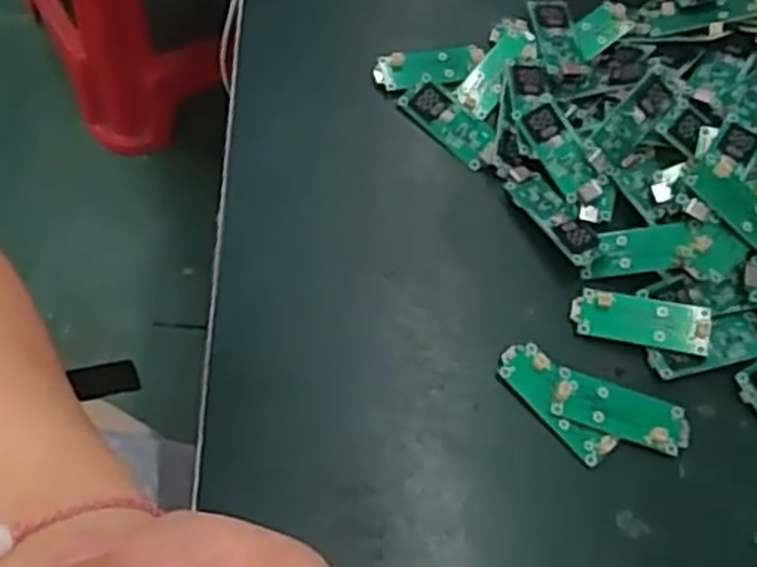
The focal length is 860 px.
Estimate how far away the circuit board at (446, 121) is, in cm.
37.6
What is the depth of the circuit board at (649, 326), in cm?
33.1
